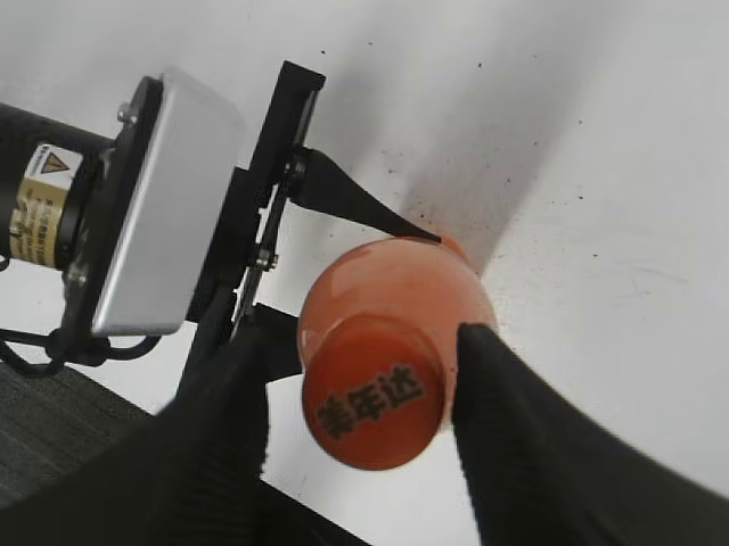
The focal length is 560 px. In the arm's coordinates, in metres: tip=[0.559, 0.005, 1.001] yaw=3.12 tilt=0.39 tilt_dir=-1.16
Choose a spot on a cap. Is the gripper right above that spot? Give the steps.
Cap: at (375, 405)
Spot straight below the gripper: (361, 369)
Error right in the image: about 0.004 m
Error up in the image: about -0.004 m
Image right, in the arm's axes = (cos(yaw), sin(yaw)) = (cos(3.12), sin(3.12)) = (-1.000, 0.022)
Image up, in the arm's axes = (-sin(yaw), cos(yaw)) = (-0.022, -1.000)
Move = error right * image right + error up * image up = 0.004 * (-1.000, 0.022) + (-0.004) * (-0.022, -1.000) = (-0.004, 0.004) m
New position = tip + move = (0.559, 0.005) + (-0.004, 0.004) = (0.555, 0.009) m
Distance to move = sqrt((-0.004)^2 + 0.004^2) = 0.006 m
Lined up (within 0.02 m)? 0.006 < 0.02, so yes
